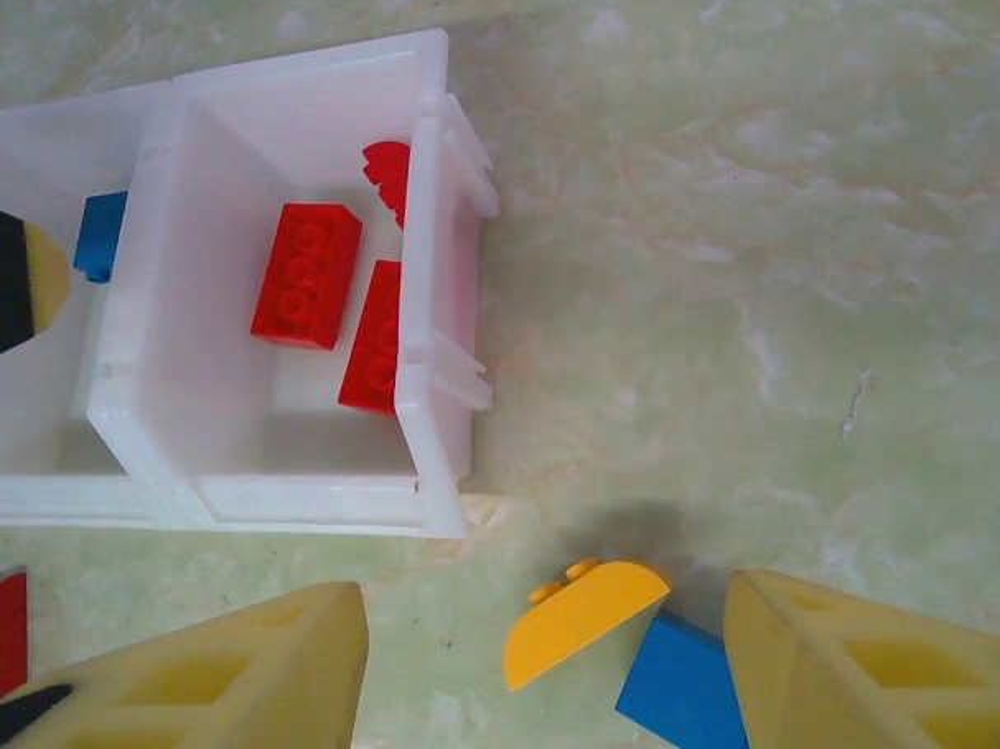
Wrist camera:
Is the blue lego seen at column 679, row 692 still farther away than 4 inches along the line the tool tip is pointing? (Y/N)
N.
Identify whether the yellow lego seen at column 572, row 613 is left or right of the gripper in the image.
Right.
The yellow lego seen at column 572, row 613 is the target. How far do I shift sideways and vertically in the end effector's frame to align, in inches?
0.5 inches right, 3.8 inches down.
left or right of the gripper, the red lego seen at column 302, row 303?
Left.
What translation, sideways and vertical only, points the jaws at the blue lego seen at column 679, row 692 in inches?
1.8 inches right, 4.3 inches down.
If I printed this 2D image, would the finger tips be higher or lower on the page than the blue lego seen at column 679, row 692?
Higher.
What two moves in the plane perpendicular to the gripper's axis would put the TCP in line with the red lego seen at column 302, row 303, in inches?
4.1 inches left, 1.0 inches down.
